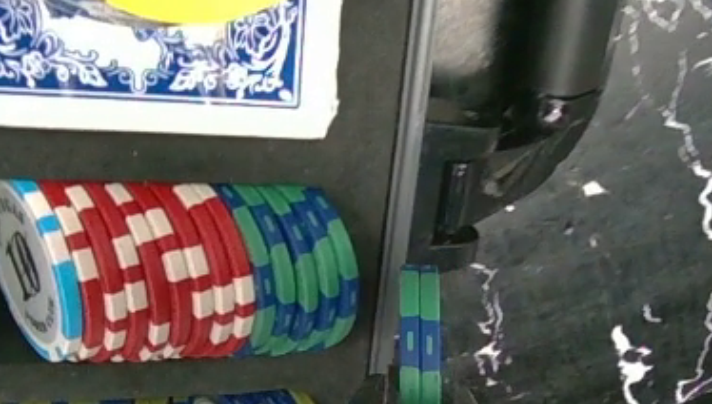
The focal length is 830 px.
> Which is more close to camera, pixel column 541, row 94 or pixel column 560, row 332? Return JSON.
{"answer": "pixel column 541, row 94"}
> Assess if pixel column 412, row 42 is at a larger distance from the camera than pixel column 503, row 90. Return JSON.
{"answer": false}
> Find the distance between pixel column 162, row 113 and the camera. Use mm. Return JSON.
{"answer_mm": 147}
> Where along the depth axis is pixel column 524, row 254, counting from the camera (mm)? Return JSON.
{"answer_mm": 240}
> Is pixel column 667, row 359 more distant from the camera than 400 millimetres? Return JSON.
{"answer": false}
